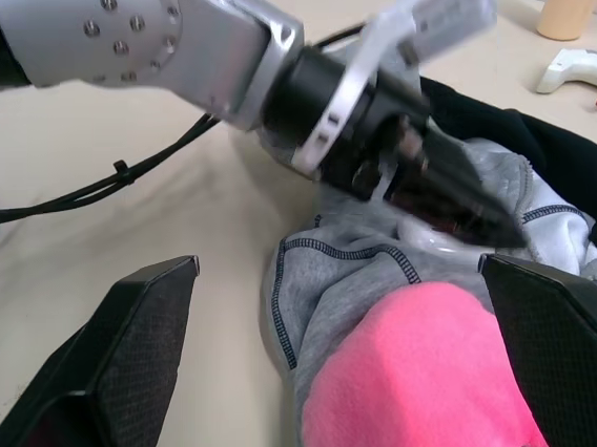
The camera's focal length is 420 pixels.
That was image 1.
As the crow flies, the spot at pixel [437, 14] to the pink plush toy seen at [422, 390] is 15.1 centimetres.
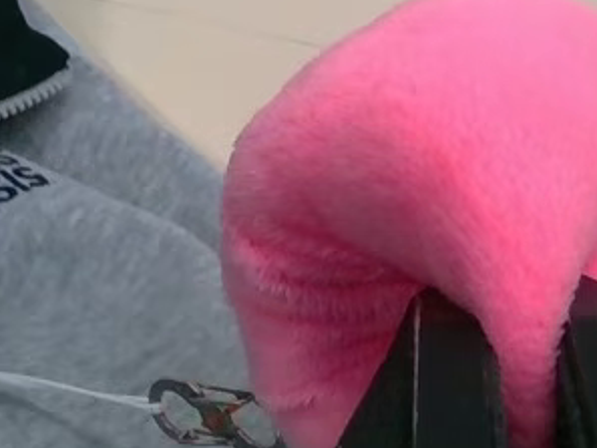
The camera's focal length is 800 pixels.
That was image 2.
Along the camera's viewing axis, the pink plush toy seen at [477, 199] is 7.4 centimetres out.
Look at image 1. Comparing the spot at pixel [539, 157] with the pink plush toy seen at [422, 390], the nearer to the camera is the pink plush toy seen at [422, 390].
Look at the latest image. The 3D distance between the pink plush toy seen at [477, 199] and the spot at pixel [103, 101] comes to 24.8 centimetres.
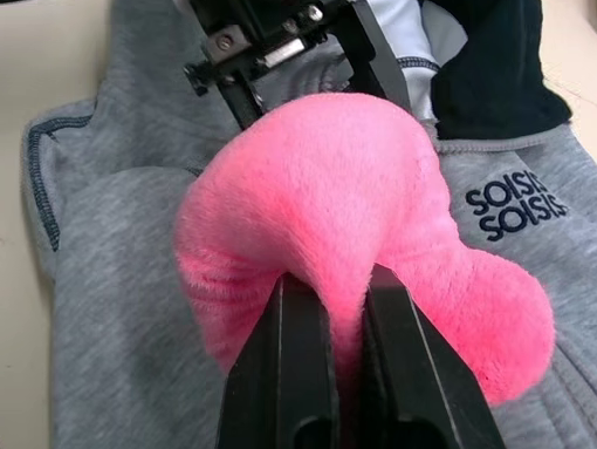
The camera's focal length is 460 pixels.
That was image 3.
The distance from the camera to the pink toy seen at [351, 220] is 7.9 centimetres.
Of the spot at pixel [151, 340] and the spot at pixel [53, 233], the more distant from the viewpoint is the spot at pixel [53, 233].
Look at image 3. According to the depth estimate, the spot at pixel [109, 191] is 18.5 centimetres from the camera.
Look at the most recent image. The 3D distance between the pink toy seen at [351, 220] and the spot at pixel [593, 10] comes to 45.3 centimetres.
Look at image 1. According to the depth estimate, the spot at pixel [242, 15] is 16.1 centimetres from the camera.
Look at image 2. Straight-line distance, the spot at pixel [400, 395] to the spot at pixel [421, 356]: 0.4 centimetres.
